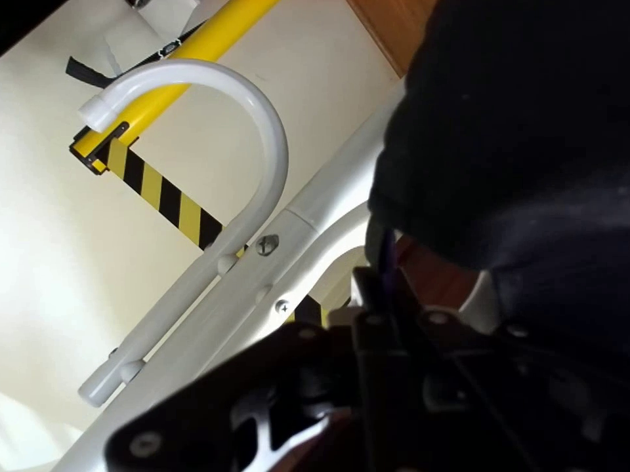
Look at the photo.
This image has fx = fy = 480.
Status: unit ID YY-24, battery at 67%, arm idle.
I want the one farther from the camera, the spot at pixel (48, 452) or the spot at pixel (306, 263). It would be the spot at pixel (48, 452).
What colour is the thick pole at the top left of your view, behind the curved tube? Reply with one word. Yellow
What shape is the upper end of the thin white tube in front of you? It bends round into a hook, like the handle of a cane.
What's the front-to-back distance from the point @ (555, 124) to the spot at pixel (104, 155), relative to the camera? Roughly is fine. Roughly 721 millimeters farther from the camera.
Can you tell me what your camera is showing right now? I see a white metal or plastic frame with a curved tube, a yellow pole with a yellow-and-black striped strap behind it, and dark, blurry shapes close to the camera on the right and along the bottom.
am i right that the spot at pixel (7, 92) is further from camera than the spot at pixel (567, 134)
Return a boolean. true
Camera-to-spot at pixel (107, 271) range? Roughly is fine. The spot at pixel (107, 271) sits about 1457 millimeters away.
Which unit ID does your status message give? The unit ID is YY-24.
